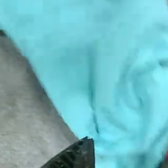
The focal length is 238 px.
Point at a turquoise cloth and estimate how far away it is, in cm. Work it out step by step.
Position in the image: (110, 78)
Edge pixels: (46, 93), (166, 2)
Apparent size = √((166 − 46)² + (93 − 2)²) = 151 px
True size ≈ 15.1 cm
Distance = focal length × true size ÷ apparent size = 238 × 15.1 ÷ 151 = 23.8 cm
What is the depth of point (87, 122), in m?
0.260
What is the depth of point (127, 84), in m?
0.254
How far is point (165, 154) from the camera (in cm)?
27.7
